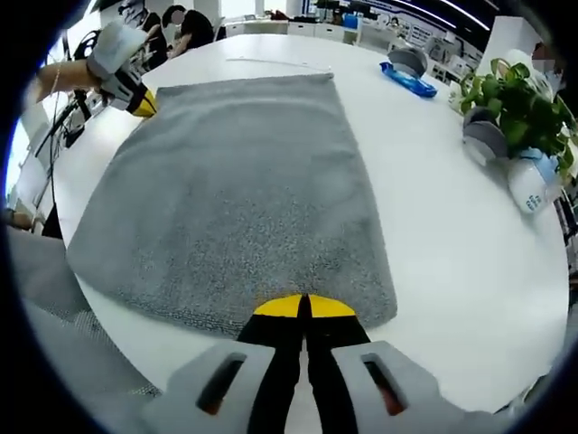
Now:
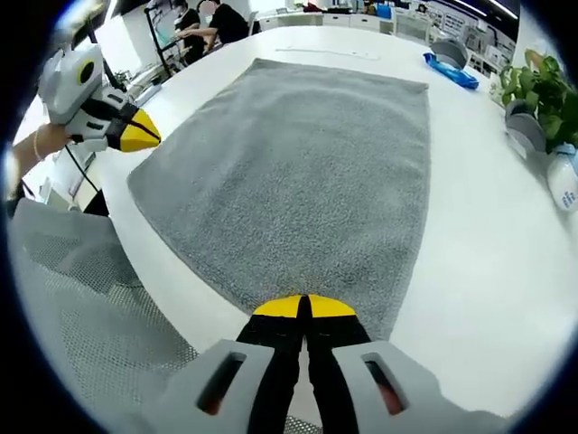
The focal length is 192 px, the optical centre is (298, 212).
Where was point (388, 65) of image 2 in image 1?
[339, 74]
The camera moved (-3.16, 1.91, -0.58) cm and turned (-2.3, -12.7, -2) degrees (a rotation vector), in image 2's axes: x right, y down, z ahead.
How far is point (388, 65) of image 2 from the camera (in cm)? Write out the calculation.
Same point in image 1: (339, 74)
Lens distortion: too large to triangulate
Estimated depth ≈ 30.1 cm
